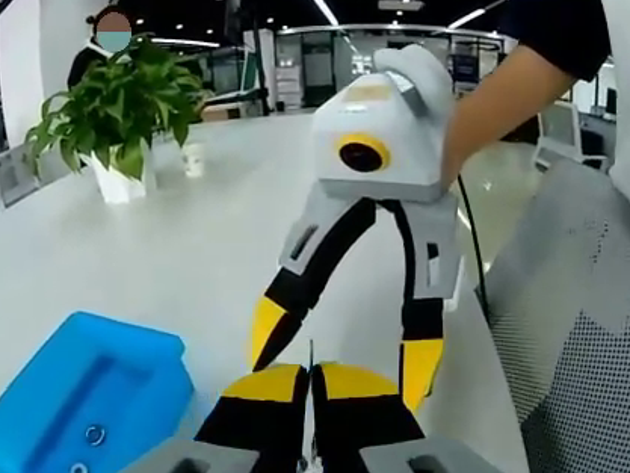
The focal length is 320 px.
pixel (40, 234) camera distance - 48 centimeters
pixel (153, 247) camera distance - 43 centimeters
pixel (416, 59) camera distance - 15 centimeters
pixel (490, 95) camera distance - 21 centimeters
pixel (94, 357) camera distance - 22 centimeters
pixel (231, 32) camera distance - 155 centimeters
